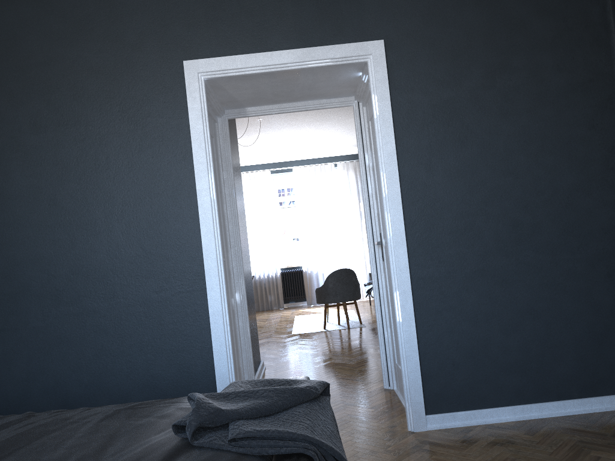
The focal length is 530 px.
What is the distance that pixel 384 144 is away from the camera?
309cm

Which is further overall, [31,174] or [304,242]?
[304,242]

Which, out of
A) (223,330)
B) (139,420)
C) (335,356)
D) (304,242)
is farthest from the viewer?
(304,242)

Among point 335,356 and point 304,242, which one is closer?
point 335,356

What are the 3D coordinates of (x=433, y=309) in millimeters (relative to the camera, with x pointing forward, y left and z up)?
(3099, -736, -410)

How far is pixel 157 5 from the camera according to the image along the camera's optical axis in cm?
313

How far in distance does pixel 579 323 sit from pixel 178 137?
2579 mm

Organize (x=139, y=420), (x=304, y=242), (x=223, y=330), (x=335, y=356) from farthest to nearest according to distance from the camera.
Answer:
(x=304, y=242) > (x=335, y=356) > (x=223, y=330) > (x=139, y=420)

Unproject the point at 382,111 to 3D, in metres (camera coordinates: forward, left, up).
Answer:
(3.09, -0.44, 0.74)

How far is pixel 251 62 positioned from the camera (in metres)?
3.10

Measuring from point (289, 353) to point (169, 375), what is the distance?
2.82 metres

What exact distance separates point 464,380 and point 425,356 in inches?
10.5

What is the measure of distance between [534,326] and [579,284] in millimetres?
362

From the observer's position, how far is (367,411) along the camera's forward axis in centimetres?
352

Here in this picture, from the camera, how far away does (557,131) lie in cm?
312

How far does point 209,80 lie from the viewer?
335cm

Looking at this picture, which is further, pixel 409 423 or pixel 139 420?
pixel 409 423

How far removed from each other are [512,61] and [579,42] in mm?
410

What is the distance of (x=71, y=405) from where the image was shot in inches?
121

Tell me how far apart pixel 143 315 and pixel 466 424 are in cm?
197

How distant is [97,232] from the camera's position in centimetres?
311

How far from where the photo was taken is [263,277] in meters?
10.6

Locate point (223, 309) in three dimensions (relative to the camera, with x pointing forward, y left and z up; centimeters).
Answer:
(308, 49, -41)
